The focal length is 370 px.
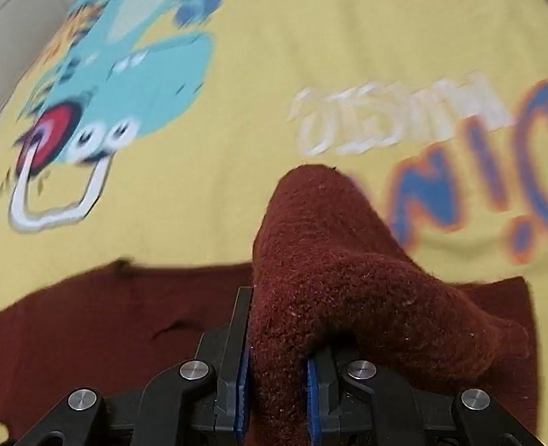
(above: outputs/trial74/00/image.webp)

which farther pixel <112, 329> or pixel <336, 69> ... pixel <336, 69>
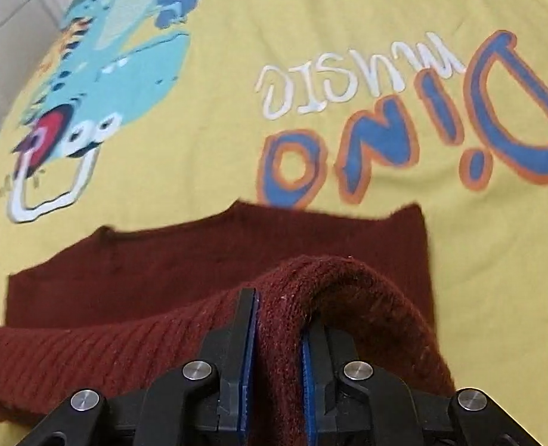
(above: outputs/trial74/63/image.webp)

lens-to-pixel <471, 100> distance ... 14.0 inches
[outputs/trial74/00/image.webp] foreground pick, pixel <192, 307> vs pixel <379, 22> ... pixel <192, 307>
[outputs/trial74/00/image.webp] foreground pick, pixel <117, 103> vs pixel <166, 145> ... pixel <166, 145>
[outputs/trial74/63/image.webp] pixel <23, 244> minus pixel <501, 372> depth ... 11.2 inches
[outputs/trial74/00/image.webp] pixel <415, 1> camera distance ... 21.9 inches
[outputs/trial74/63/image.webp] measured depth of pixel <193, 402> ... 2.8 inches
